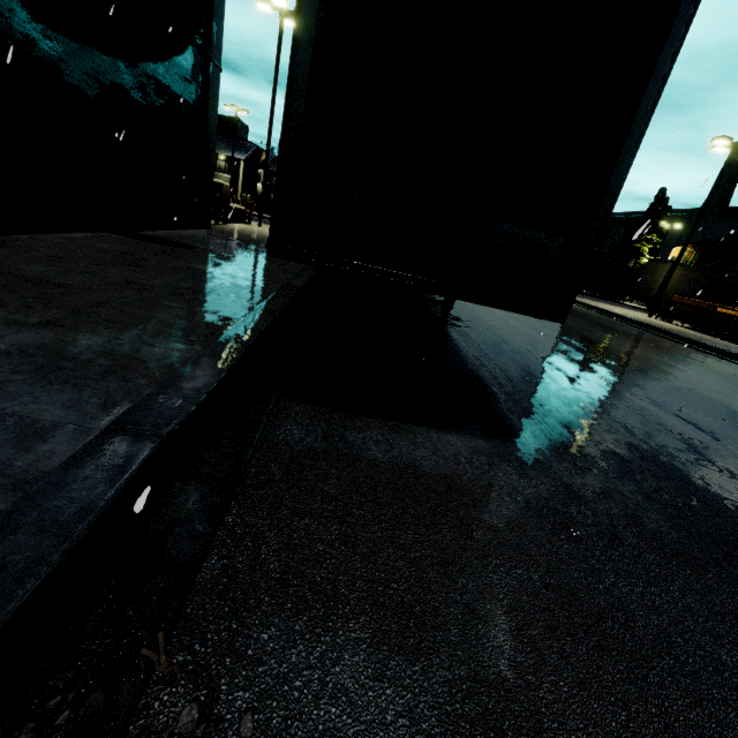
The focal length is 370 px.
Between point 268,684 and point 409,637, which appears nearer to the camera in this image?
point 268,684

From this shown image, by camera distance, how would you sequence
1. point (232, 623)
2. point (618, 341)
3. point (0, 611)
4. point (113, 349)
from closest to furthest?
point (0, 611) < point (232, 623) < point (113, 349) < point (618, 341)

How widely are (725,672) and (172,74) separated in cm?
1387

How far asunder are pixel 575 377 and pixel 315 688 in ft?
21.0

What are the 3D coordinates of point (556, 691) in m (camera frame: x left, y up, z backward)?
(-0.78, -1.34, -1.53)

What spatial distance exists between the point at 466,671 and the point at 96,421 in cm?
221

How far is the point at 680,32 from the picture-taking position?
248 centimetres

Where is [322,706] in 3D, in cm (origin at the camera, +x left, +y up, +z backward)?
(17, -120, -131)

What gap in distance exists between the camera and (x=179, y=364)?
2.92m

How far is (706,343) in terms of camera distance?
15523 millimetres

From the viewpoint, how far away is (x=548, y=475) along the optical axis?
3.13 m

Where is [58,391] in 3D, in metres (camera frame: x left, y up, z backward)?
(1.88, -0.14, -2.24)

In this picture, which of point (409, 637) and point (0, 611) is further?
point (409, 637)

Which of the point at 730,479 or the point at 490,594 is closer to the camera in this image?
the point at 490,594

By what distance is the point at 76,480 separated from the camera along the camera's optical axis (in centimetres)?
162

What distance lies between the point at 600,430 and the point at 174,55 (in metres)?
9.95

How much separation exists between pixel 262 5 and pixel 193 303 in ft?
68.2

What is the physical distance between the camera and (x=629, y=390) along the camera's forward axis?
6.40m

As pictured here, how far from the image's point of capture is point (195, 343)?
3.39 metres

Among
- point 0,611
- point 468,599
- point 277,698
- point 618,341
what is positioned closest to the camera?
point 0,611

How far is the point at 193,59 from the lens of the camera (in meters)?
10.5

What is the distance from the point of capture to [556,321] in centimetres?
318

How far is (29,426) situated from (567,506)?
11.3ft
